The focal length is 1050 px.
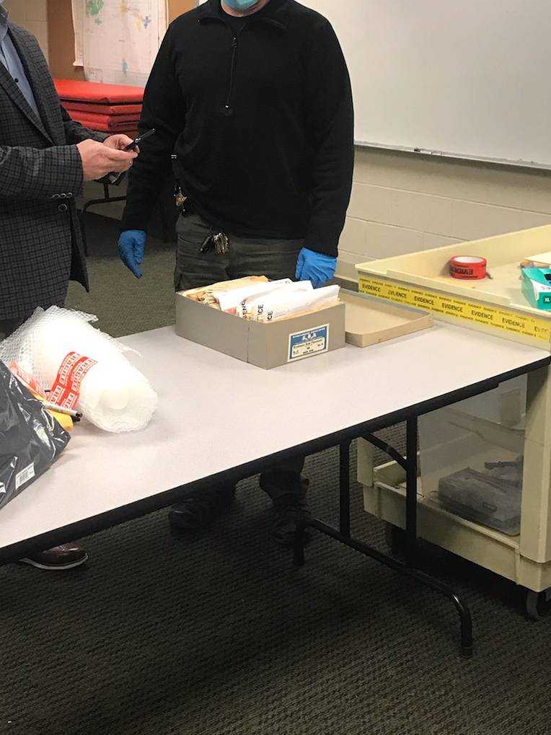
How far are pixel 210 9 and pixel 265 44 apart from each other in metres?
0.19

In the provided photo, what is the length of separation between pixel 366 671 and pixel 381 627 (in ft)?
0.56

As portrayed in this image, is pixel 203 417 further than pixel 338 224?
No

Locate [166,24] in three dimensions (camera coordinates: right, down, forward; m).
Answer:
(-0.63, -1.99, 5.91)

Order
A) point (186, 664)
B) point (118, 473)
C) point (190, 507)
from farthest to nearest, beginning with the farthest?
point (190, 507), point (186, 664), point (118, 473)

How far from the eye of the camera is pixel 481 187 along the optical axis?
14.8ft

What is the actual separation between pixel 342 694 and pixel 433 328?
797 millimetres

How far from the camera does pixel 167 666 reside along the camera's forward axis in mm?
2328

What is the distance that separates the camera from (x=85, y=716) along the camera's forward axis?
217cm

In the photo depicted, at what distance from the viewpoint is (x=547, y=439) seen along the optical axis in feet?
7.42

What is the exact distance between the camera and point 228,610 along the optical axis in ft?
8.30

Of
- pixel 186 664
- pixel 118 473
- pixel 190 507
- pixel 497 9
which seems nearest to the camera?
pixel 118 473

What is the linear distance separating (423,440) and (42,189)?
47.5 inches

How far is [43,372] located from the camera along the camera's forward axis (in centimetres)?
186

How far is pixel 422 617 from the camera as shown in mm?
2498

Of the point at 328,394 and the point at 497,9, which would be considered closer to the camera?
the point at 328,394

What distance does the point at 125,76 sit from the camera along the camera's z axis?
249 inches

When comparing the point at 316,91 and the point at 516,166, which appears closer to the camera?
the point at 316,91

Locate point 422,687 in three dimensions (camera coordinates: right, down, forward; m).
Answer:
(0.30, 0.66, 2.25)

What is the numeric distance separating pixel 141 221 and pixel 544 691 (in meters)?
1.43

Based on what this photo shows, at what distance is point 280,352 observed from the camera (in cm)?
207

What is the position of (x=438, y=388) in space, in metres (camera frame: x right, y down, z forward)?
(0.30, 0.04, 1.97)

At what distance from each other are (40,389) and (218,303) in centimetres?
46
